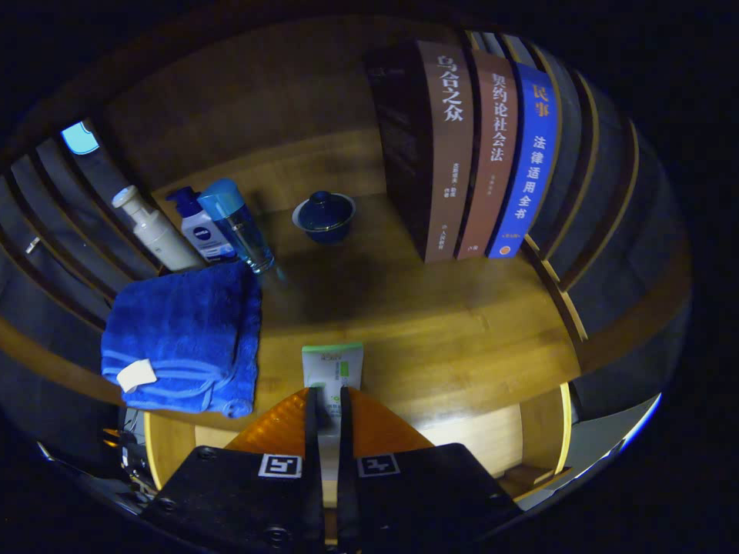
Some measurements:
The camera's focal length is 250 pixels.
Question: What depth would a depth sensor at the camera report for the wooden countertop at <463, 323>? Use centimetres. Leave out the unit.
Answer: 23.1

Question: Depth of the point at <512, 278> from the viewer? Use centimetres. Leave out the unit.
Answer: 25.9

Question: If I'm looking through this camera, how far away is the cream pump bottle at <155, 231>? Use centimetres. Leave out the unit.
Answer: 20.6

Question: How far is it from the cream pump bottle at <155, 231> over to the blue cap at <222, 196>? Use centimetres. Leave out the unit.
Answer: 11.3

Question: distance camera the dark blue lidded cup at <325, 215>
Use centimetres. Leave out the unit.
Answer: 27.2

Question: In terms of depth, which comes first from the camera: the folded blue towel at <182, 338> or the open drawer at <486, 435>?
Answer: folded blue towel

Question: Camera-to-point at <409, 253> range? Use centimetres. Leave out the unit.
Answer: 29.4

